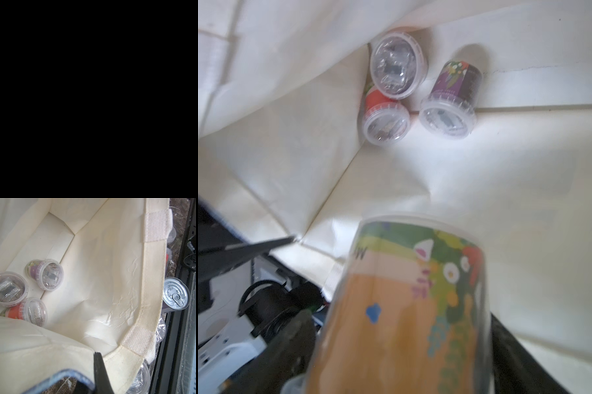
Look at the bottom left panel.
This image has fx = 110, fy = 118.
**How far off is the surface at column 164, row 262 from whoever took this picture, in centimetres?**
Roughly 14.4 centimetres from the viewpoint.

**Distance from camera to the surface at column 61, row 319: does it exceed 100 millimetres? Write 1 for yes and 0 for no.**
1

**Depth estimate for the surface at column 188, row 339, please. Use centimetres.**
Around 32.1 centimetres.

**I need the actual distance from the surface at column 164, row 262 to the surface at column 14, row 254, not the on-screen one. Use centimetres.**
Around 33.2 centimetres.

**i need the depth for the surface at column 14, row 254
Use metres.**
It's about 0.271 metres away.

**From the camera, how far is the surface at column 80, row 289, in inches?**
It's about 10.7 inches away.

